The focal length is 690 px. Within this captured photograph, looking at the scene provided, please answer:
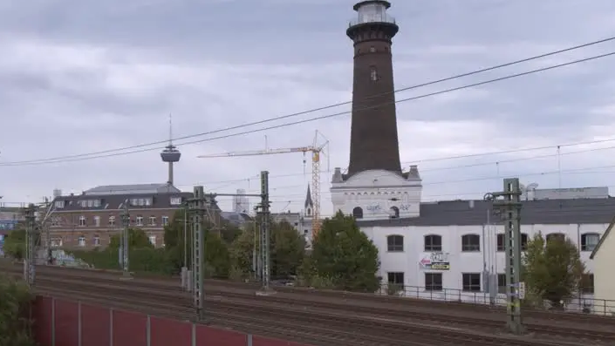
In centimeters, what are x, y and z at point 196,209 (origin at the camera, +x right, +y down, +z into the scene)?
(-366, 121, 2239)

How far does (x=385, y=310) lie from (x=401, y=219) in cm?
3315

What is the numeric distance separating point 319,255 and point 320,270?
1.21 metres

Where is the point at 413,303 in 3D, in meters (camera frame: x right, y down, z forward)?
(4.73, 5.88, 31.01)

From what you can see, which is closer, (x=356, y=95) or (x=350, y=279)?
(x=350, y=279)

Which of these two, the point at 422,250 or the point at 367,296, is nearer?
the point at 367,296

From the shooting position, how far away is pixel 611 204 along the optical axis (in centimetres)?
6235

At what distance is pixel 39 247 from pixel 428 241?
42155 millimetres

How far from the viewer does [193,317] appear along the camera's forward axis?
77.9ft

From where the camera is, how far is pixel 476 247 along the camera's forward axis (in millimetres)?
57092

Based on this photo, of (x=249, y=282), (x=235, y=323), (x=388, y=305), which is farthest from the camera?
(x=249, y=282)

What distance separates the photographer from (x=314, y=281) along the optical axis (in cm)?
4950

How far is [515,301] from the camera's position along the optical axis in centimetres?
2032

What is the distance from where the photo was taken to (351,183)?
72.2m

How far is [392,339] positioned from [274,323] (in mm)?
4771

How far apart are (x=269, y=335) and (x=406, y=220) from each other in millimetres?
41156

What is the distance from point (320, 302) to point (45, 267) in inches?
1798

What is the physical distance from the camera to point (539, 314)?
90.3 feet

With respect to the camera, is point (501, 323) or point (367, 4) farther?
point (367, 4)

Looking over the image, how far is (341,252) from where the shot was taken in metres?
52.9

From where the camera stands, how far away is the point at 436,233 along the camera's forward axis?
5825 centimetres

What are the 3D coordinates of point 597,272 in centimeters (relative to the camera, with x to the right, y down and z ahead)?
(1833, 639, 4523)

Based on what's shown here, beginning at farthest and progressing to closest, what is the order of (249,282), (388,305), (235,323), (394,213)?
(394,213) → (249,282) → (388,305) → (235,323)
